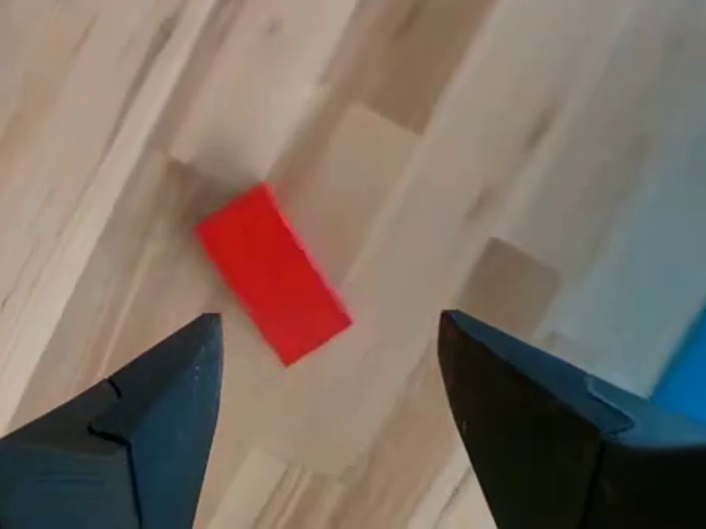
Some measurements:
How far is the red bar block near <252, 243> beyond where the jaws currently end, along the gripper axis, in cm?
Around 7.6 cm to go.

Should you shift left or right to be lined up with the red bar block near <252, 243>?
It's left for the red bar block near <252, 243>.

